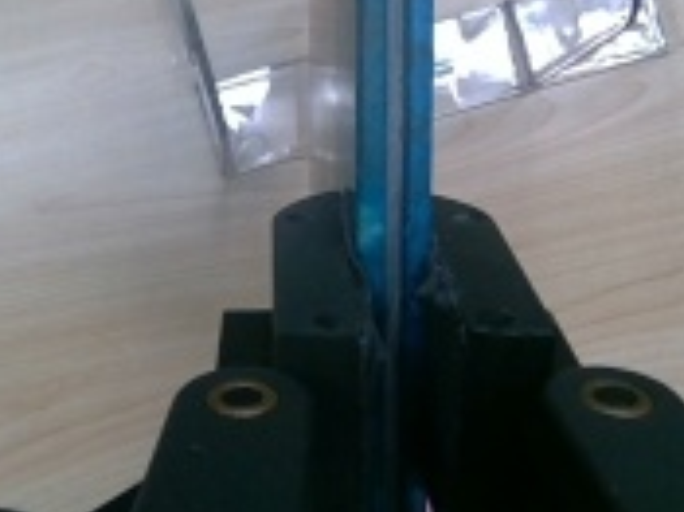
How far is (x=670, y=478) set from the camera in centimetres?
6.7

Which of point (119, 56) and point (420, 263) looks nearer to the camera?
point (420, 263)

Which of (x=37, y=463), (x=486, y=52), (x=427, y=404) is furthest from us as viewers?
(x=486, y=52)

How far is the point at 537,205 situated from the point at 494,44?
8.2cm

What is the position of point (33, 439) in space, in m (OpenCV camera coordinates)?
(-0.147, 0.087, 0.394)

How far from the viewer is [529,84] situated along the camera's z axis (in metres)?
0.428

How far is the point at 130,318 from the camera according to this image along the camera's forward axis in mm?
401

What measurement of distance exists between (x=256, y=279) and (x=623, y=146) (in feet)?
0.643

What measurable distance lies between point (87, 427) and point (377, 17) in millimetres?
344

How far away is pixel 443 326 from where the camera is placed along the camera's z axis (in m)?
0.088

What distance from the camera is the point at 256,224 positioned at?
1.342ft

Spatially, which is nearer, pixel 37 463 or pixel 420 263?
pixel 420 263

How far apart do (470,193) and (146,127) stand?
161 millimetres

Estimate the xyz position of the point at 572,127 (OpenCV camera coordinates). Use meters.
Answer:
(0.115, -0.065, 0.431)

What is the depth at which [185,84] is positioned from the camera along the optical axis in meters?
0.405

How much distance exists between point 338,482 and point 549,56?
38.0 centimetres

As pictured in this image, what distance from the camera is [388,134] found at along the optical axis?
0.097 meters

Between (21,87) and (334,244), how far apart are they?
13.34 inches

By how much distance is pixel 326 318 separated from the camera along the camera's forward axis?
0.086 metres

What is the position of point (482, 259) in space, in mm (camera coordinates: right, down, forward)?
(16, 0, 97)

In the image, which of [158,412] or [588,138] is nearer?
[158,412]

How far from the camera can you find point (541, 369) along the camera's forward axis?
0.272 feet

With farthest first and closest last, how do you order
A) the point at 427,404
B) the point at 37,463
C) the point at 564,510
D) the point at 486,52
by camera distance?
the point at 486,52 > the point at 37,463 > the point at 427,404 > the point at 564,510
